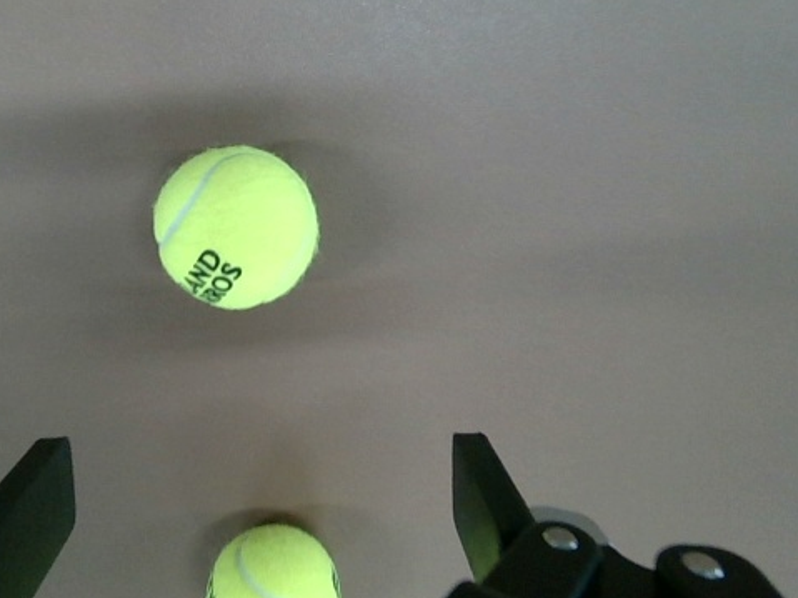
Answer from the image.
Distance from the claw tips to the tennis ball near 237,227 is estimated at 4in.
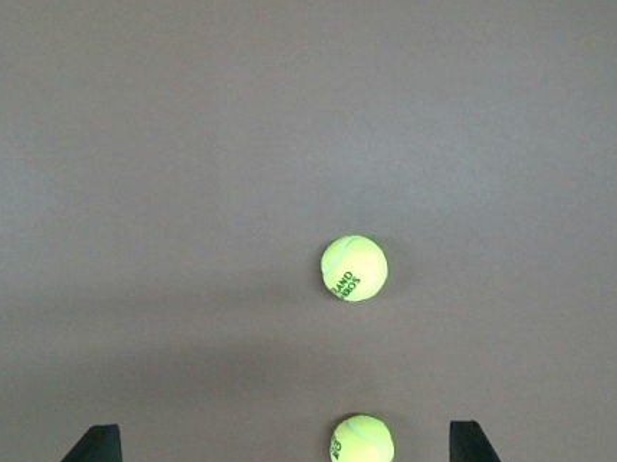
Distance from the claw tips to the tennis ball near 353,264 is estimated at 16in.
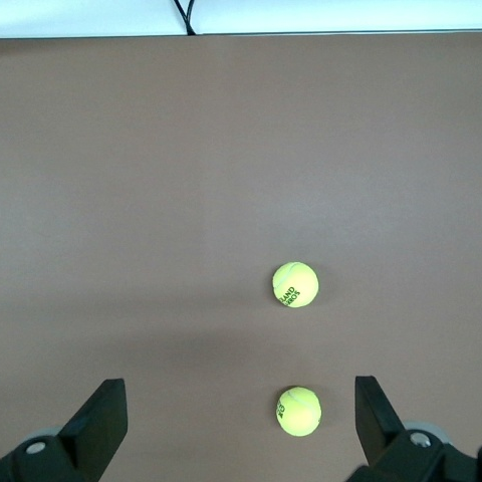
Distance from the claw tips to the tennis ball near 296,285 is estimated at 16in.
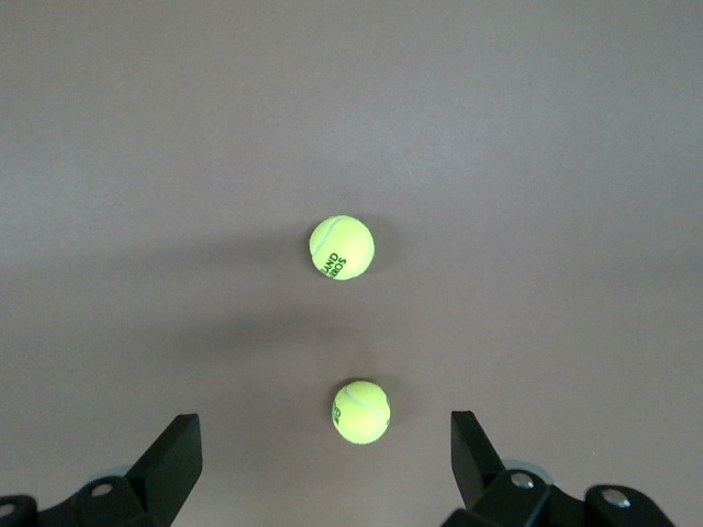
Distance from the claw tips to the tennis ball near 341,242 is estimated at 11in.
